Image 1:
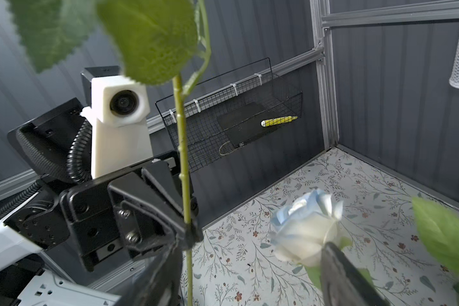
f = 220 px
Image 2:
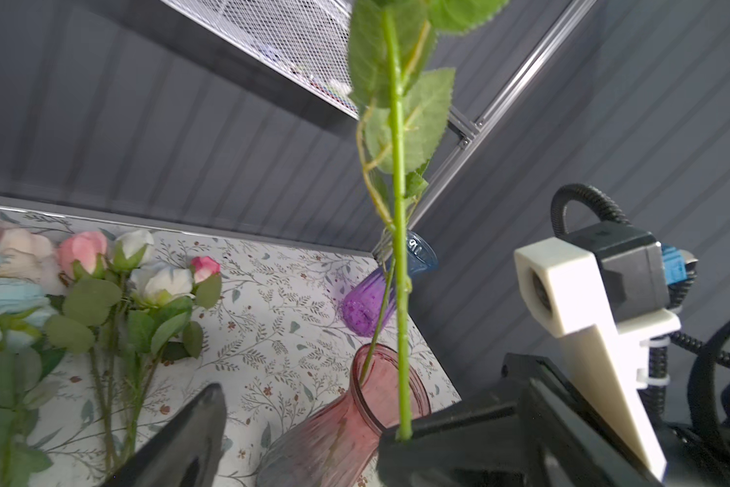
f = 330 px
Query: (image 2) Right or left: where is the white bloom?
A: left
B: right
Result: A
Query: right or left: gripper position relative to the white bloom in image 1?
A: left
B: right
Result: A
